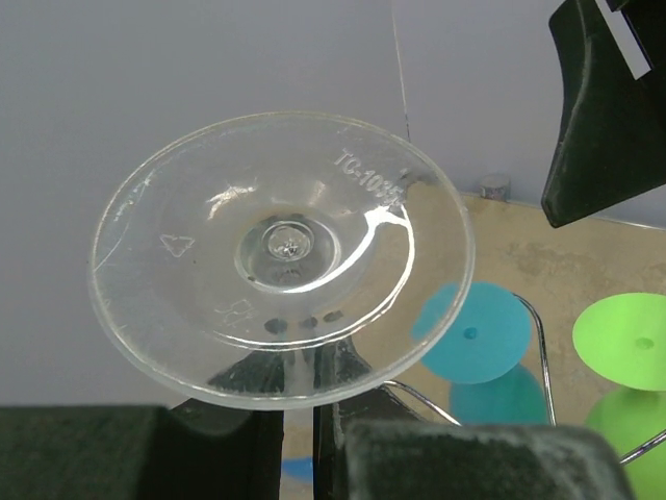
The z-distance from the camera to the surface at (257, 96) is 633 mm.
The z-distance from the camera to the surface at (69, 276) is 478 mm.
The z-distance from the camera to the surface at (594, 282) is 710 mm.
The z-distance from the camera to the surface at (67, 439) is 32 mm.
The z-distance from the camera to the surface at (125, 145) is 496 mm.
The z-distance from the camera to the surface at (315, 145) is 96 mm.
